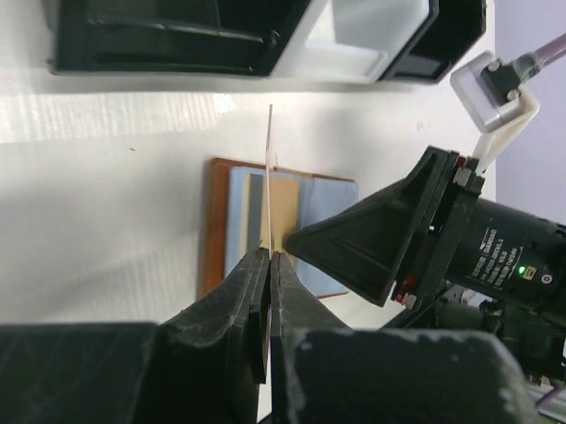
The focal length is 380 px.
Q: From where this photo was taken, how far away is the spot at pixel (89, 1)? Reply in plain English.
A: Measured from the camera, the spot at pixel (89, 1) is 13.5 centimeters away.
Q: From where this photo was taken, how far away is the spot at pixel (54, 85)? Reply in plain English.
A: Measured from the camera, the spot at pixel (54, 85) is 17.7 centimeters away.
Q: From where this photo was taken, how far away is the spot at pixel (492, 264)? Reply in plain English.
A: Measured from the camera, the spot at pixel (492, 264) is 21.1 centimeters away.
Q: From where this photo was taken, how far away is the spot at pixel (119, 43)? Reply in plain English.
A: Measured from the camera, the spot at pixel (119, 43) is 15.9 centimeters away.
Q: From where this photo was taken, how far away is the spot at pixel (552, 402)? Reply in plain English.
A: Measured from the camera, the spot at pixel (552, 402) is 56.5 centimeters away.
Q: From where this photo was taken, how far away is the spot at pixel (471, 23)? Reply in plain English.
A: Measured from the camera, the spot at pixel (471, 23) is 35.4 centimeters away.
